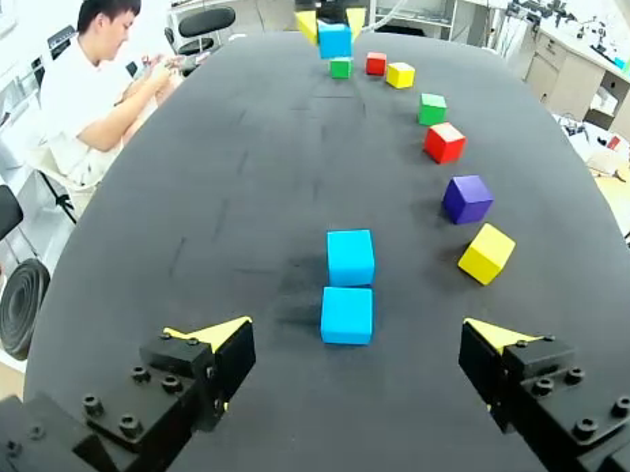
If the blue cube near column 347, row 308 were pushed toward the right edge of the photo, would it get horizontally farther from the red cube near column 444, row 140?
No
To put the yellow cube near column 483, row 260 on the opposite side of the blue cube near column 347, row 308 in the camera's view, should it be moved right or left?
Left
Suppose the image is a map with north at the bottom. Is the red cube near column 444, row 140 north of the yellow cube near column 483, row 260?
No
